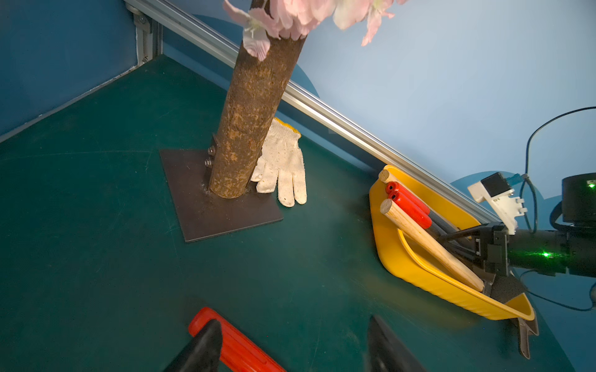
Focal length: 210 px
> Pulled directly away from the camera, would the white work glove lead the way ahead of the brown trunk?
yes
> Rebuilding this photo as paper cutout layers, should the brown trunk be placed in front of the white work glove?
yes
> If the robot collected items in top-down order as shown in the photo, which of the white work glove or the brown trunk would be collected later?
the white work glove
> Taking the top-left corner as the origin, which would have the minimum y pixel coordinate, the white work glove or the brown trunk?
the brown trunk
